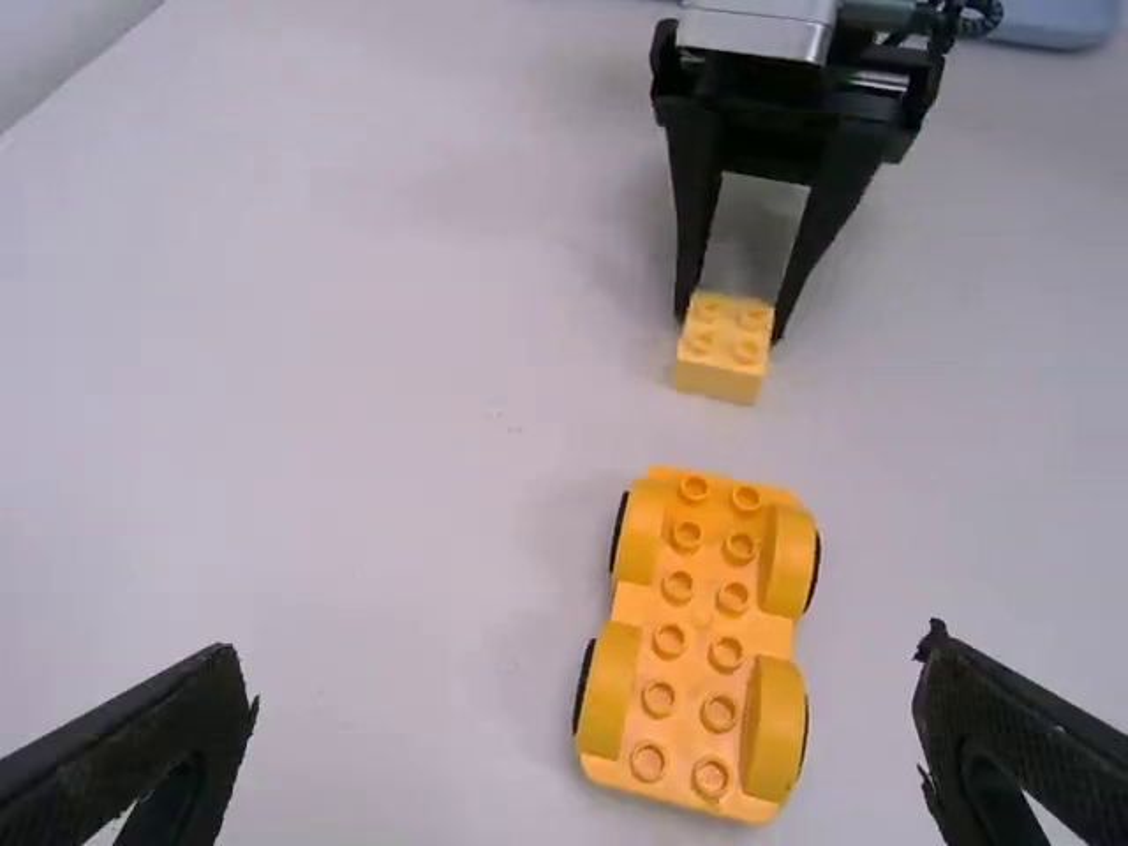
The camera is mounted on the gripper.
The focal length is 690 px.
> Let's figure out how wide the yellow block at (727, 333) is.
roughly 0.032 metres
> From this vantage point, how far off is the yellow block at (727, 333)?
roughly 0.256 metres
